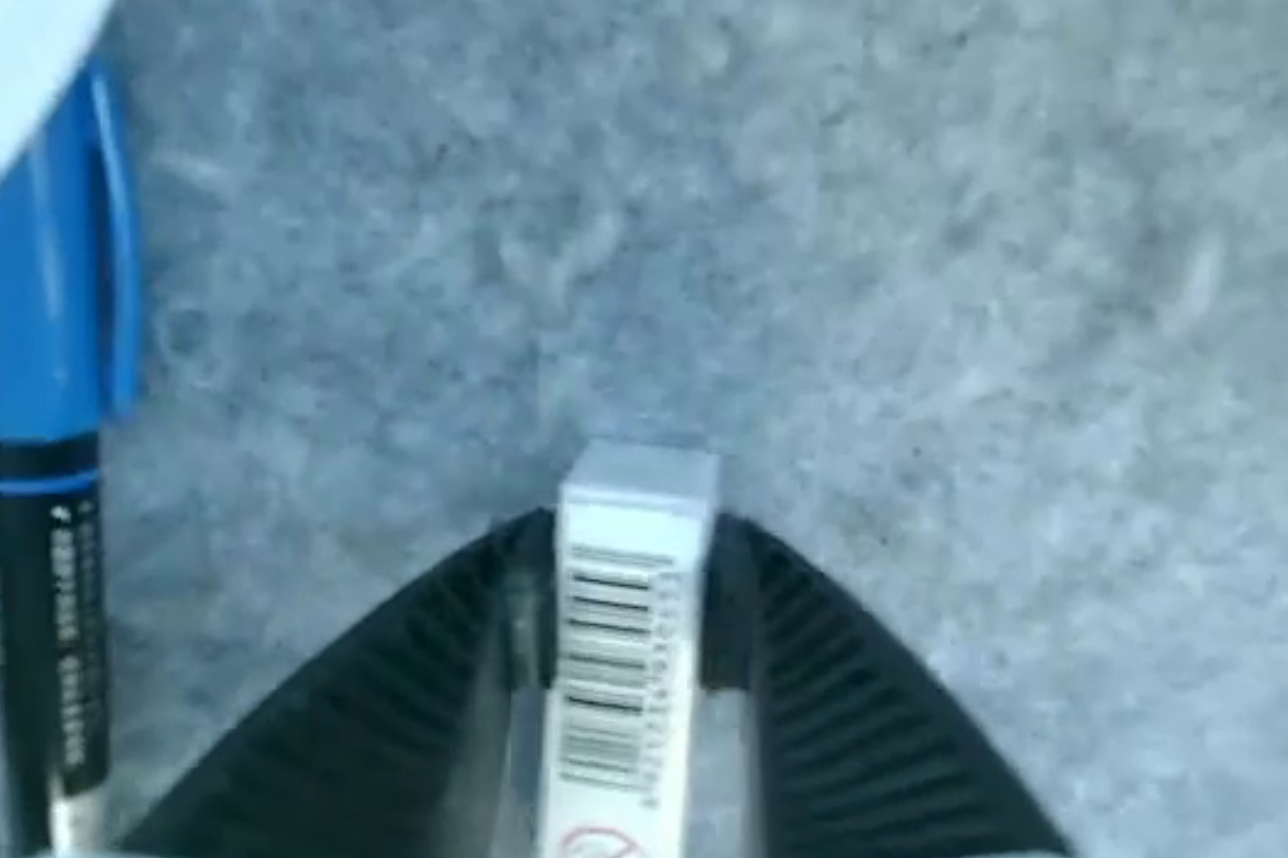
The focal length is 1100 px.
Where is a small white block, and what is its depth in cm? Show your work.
Location: (634, 607)
Endpoints: (550, 681), (696, 691)
Apparent size = √((696 − 550)² + (691 − 681)²) = 146 px
Physical size ≈ 1.6 cm
Distance = focal length × physical size / apparent size = 1100 × 1.6 / 146 = 12.1 cm
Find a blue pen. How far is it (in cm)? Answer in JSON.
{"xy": [52, 328], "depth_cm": 10.9}
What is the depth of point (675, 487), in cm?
11.2
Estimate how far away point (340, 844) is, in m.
0.08
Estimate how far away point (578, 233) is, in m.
0.12
